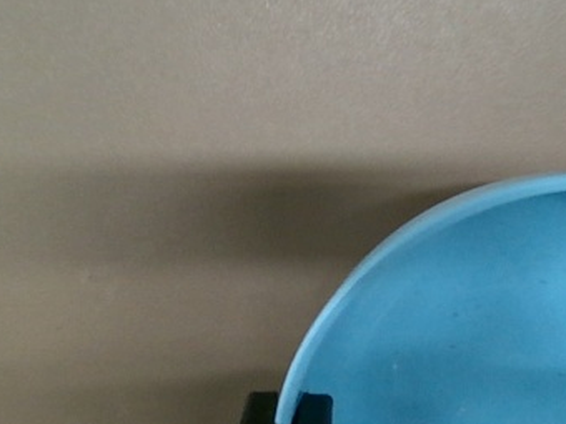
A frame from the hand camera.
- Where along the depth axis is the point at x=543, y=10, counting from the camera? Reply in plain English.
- In this image, the depth of the point at x=543, y=10 is roughly 0.170 m.
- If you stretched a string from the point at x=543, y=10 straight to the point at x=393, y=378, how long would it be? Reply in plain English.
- In the real scene, the point at x=543, y=10 and the point at x=393, y=378 are separated by 0.108 m, point to point.
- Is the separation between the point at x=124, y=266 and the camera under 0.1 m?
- no
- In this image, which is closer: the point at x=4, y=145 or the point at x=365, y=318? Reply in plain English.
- Out of the point at x=4, y=145 and the point at x=365, y=318, closest to the camera is the point at x=365, y=318.
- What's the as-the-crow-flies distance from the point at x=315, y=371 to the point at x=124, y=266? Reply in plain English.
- The real-world distance between the point at x=315, y=371 and the point at x=124, y=266 is approximately 0.072 m.
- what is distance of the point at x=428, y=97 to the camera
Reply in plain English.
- From the look of it, the point at x=428, y=97 is 0.177 m from the camera.
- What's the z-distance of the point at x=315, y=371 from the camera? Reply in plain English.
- The distance from the camera to the point at x=315, y=371 comes out to 0.157 m.
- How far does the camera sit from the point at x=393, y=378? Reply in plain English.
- From where the picture was taken, the point at x=393, y=378 is about 0.170 m away.
